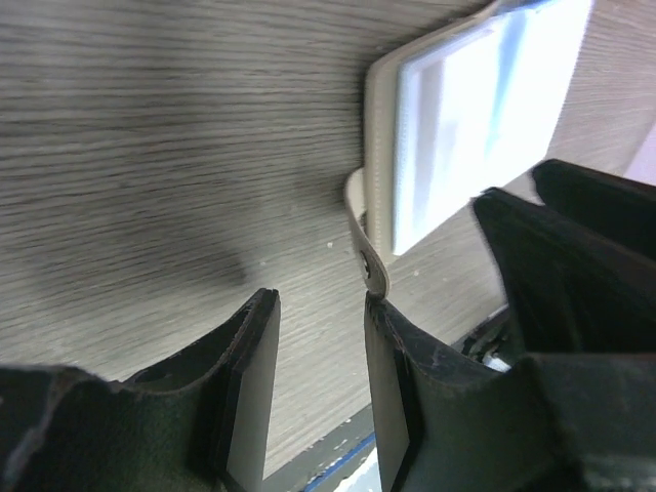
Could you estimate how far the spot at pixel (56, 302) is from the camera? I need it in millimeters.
104 millimeters

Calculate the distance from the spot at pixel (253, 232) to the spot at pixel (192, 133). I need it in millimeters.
42 millimeters

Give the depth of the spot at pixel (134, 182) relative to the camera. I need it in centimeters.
10.2 centimeters

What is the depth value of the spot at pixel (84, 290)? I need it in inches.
4.2 inches

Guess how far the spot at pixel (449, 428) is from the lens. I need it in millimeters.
55 millimeters

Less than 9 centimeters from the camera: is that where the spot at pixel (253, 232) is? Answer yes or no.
no

